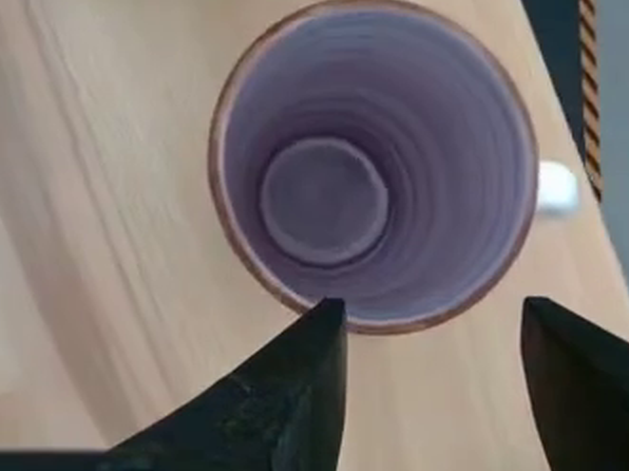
sensor-to-point at (173, 304) distance: 39 centimeters
3D distance between the point at (510, 27) and the point at (557, 392): 40 centimeters
camera-nearest of the point at (314, 133) and the point at (114, 82): the point at (314, 133)
